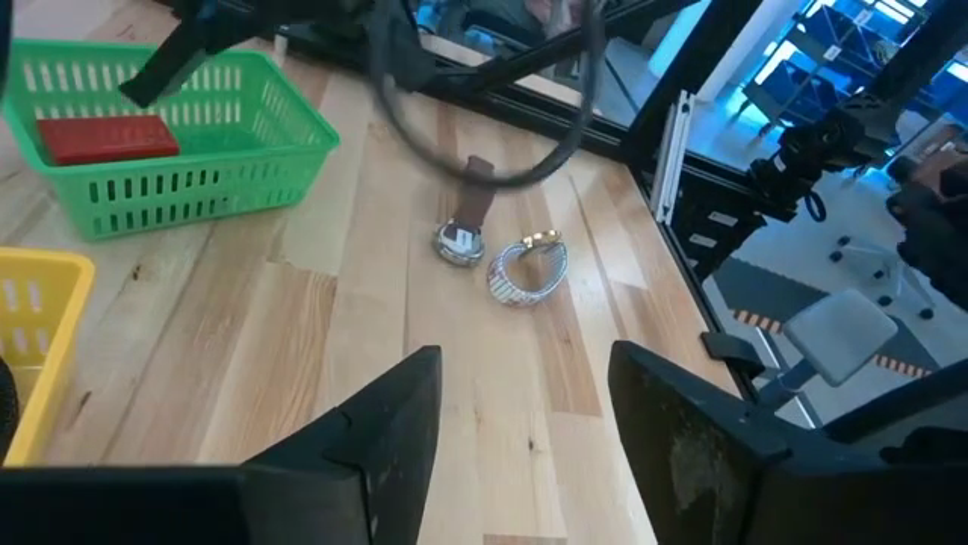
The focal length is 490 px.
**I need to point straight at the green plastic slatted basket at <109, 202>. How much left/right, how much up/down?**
Needs 19.9 centimetres left and 0.8 centimetres up to point at the green plastic slatted basket at <109, 202>.

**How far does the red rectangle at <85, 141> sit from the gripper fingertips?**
30.9 centimetres, roughly.

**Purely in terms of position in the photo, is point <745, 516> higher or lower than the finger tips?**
Point <745, 516> is lower in the photo.

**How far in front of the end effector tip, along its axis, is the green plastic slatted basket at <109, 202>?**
About 14.3 centimetres along the axis.

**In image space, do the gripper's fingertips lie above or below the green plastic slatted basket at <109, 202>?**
In the shot, the gripper's fingertips are below the green plastic slatted basket at <109, 202>.

